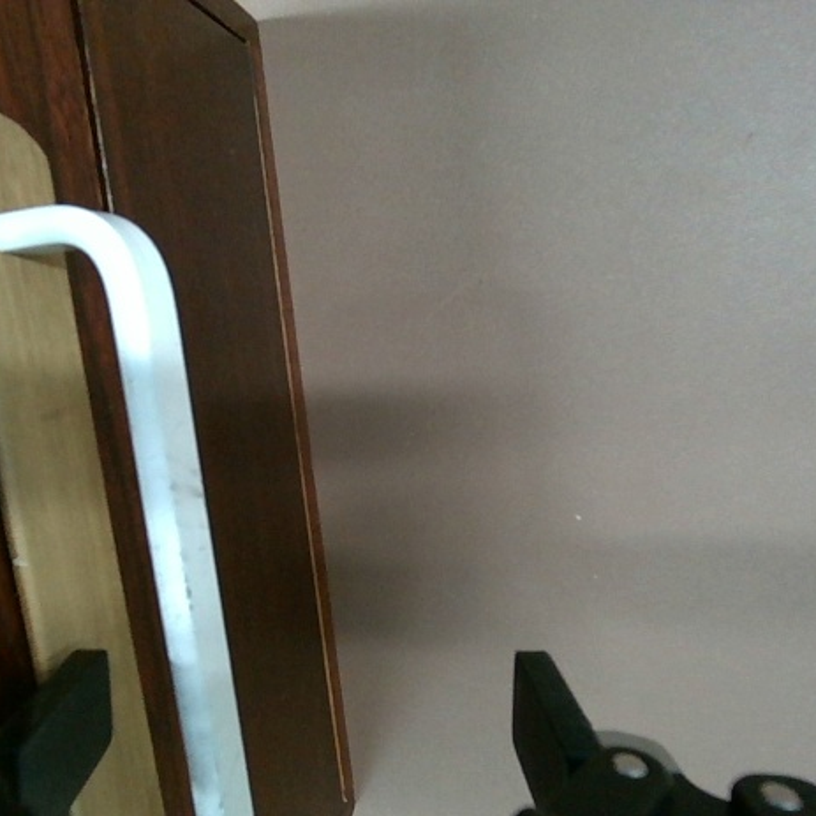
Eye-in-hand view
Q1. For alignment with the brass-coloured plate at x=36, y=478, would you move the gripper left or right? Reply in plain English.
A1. For the brass-coloured plate at x=36, y=478, it's left.

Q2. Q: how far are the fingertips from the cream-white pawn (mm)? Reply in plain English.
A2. This photo doesn't show any cream-white pawn.

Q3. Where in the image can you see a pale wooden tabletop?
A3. I'd need a view that shows the pale wooden tabletop, and this one doesn't.

